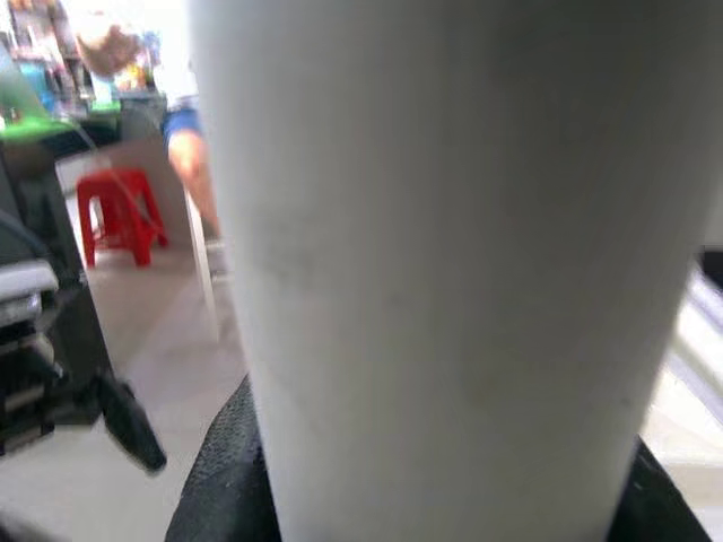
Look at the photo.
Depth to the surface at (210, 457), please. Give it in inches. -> 2.6 in
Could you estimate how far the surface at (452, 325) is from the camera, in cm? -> 4.9 cm
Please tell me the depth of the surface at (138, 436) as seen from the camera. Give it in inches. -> 9.8 in
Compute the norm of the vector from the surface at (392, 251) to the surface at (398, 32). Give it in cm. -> 2.0 cm
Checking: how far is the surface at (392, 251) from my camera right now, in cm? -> 4.7 cm
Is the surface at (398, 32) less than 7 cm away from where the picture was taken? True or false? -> True
